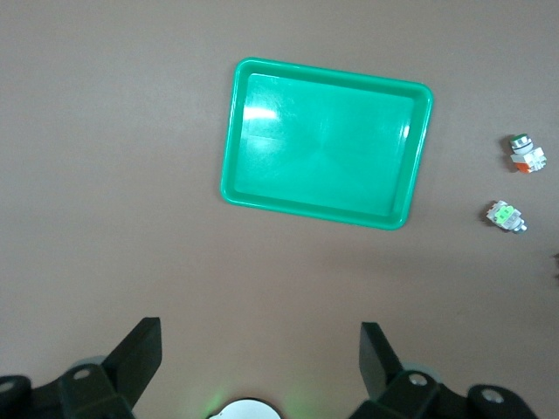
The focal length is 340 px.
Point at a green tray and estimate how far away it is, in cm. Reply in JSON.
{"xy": [327, 135], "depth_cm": 60.2}
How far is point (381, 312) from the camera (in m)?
0.661
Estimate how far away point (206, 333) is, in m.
0.689
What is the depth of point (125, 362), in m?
0.117
